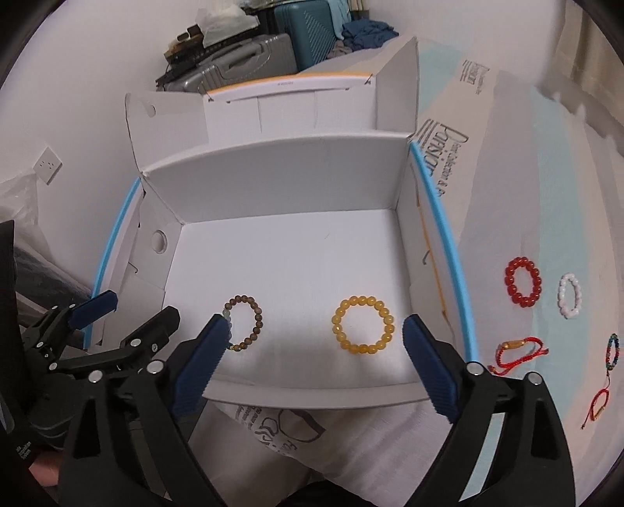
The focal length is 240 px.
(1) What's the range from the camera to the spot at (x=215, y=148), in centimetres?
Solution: The spot at (x=215, y=148) appears at a camera distance of 23 cm.
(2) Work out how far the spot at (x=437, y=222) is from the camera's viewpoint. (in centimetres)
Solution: In camera coordinates, the spot at (x=437, y=222) has a depth of 17 cm.
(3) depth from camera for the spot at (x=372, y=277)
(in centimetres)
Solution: Seen from the camera, the spot at (x=372, y=277) lies at a depth of 27 cm.
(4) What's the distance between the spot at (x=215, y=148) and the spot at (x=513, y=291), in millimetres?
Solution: distance from the spot at (x=215, y=148) to the spot at (x=513, y=291) is roughly 409 mm
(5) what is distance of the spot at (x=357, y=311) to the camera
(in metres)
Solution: The spot at (x=357, y=311) lies at roughly 0.26 m from the camera.
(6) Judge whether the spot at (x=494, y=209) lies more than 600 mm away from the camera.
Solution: no
